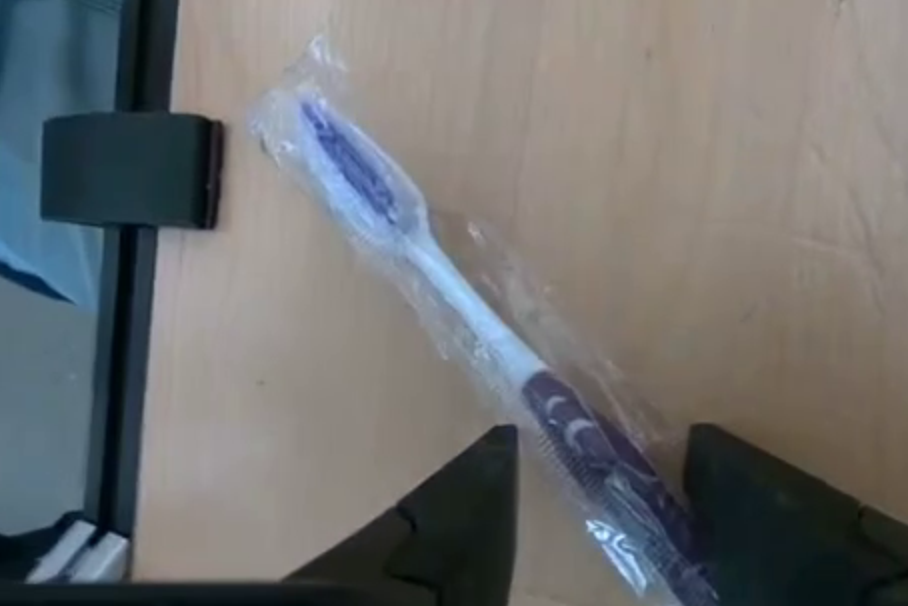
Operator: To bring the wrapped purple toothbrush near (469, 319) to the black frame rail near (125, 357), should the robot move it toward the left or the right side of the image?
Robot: Left.
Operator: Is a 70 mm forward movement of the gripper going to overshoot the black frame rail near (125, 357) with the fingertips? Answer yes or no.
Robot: Yes.
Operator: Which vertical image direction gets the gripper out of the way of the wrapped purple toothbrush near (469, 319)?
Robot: Down.
